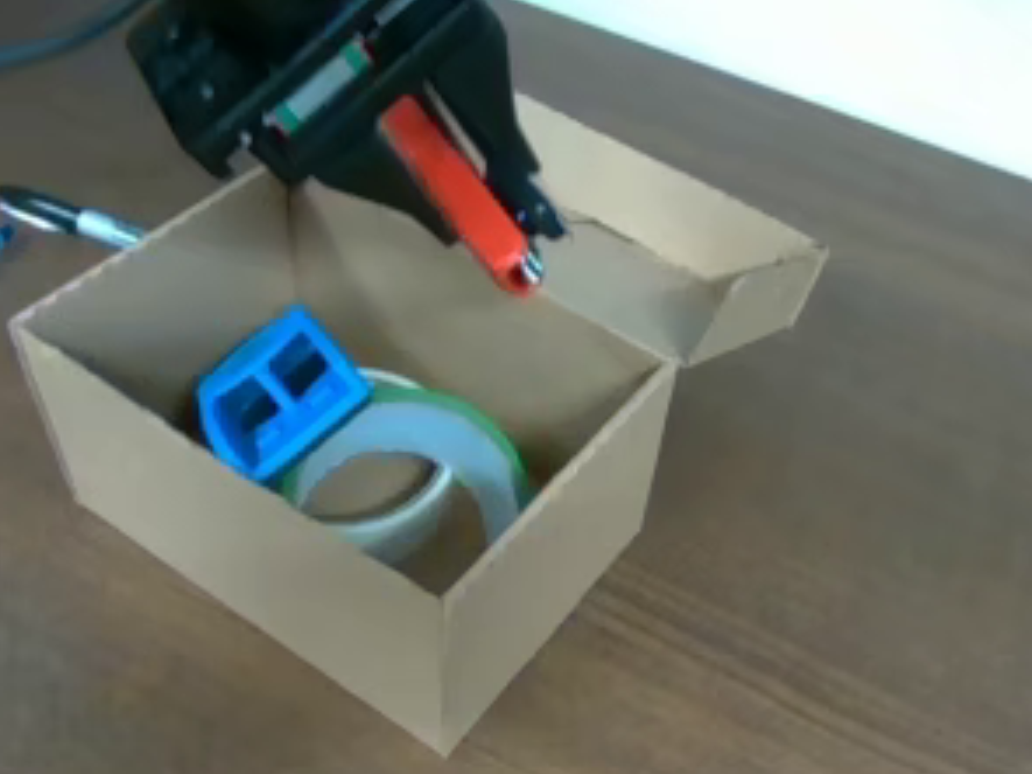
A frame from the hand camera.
- Tell me how wide the blue block is. Round it.
- Approximately 6 cm.
- How far would I have to move to get from the blue block at 281,390 to the white tape roll at 421,425 in a straight line? Round it.
- Around 5 cm, point to point.
- What depth does the camera see the white tape roll at 421,425 at? Round it.
- Looks like 42 cm.
